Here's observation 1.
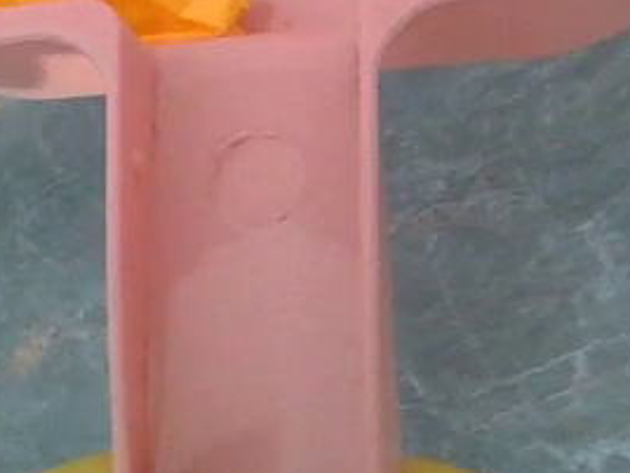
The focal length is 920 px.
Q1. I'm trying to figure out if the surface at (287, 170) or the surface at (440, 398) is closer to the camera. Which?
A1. The surface at (287, 170) is closer to the camera.

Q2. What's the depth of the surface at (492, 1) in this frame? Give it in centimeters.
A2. 8.6 centimetres or so.

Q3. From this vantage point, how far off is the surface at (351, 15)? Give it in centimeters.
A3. The surface at (351, 15) sits about 12.2 centimetres away.

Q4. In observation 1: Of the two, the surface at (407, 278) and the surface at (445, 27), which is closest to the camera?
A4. That's the surface at (445, 27).

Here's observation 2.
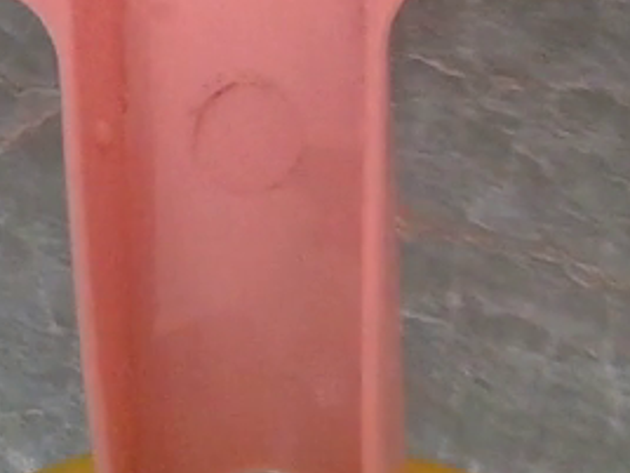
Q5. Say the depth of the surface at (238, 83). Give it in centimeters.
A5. About 7.8 centimetres.

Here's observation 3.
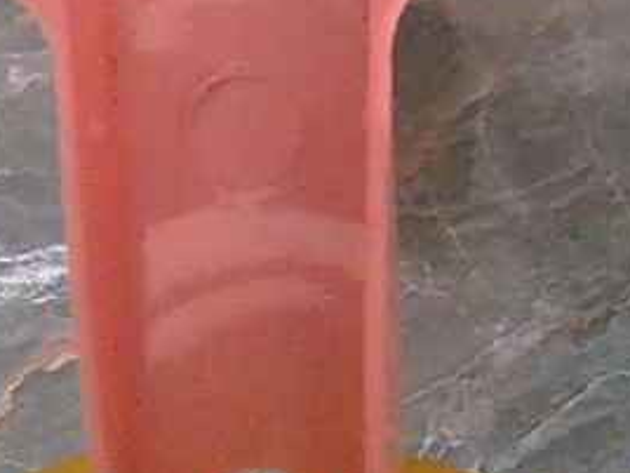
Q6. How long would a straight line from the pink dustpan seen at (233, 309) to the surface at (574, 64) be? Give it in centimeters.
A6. That's roughly 6.4 centimetres.

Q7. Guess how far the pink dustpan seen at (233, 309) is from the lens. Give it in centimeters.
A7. The depth is 7.4 centimetres.

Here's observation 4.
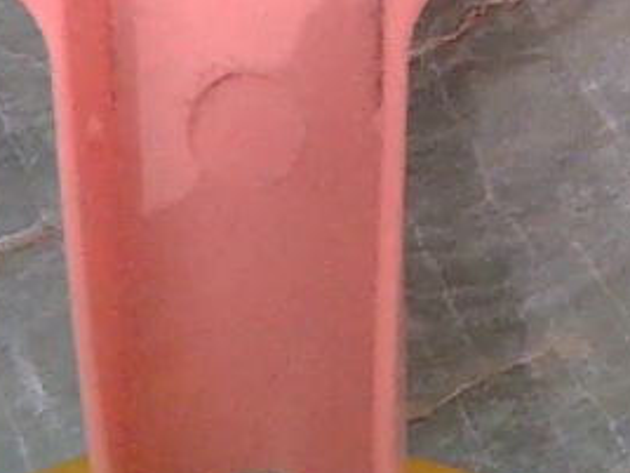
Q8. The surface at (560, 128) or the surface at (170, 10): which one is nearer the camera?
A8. Pretty sure it's the surface at (170, 10).

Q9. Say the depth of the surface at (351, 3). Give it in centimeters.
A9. Around 7.0 centimetres.

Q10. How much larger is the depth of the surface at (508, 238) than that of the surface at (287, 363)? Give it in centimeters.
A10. Around 6.3 centimetres, I think.

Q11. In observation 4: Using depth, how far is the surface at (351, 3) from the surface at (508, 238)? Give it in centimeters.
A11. approx 7.5 centimetres

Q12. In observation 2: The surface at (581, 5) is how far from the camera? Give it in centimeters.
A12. It's 19.2 centimetres away.

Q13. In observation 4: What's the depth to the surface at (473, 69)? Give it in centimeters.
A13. Somewhere near 13.5 centimetres.

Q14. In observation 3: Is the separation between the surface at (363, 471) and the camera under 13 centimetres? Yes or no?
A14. yes

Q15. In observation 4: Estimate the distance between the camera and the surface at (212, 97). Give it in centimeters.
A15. Depth: 7.2 centimetres.

